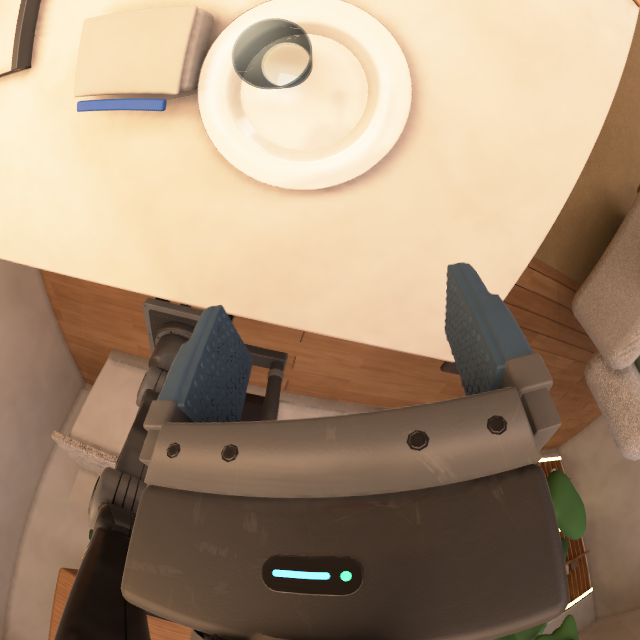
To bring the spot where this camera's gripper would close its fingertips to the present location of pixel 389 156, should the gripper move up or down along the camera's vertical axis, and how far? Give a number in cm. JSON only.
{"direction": "up", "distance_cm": 21.5}

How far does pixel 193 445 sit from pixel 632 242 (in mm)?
1708

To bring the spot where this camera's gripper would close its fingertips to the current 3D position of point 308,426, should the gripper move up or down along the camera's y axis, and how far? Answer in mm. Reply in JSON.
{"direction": "down", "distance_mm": 25}

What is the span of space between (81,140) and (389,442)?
0.556 m

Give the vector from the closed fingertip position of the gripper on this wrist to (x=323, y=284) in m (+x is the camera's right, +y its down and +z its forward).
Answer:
(-0.002, -0.058, 0.365)

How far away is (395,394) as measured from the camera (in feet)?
7.541

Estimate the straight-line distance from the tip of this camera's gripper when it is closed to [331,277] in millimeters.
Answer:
362

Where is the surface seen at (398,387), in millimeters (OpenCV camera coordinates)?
(603, 519, 2235)

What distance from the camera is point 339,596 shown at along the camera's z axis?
37 mm

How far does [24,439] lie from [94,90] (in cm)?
272.4

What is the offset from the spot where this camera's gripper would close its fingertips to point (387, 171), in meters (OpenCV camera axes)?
(0.083, -0.199, 0.236)

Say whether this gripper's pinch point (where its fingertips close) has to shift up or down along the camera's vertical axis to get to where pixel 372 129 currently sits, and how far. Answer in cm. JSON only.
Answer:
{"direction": "up", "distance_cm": 23.1}

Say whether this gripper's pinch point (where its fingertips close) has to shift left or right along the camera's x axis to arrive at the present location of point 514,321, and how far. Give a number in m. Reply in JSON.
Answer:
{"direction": "right", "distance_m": 0.052}

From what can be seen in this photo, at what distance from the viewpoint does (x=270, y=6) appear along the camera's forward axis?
8.12 inches

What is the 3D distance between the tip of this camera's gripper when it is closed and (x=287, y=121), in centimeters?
31.6

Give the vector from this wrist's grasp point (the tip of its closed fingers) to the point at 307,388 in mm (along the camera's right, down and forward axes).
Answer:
(-103, 522, 2130)

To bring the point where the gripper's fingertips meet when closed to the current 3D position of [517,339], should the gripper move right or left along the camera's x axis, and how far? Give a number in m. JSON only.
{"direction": "right", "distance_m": 0.050}

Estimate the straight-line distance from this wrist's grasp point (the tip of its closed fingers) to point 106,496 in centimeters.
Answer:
27.6

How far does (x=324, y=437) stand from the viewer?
0.064 meters

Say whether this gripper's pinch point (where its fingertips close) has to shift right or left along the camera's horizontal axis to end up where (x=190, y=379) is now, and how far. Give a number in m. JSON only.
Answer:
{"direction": "left", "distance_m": 0.053}
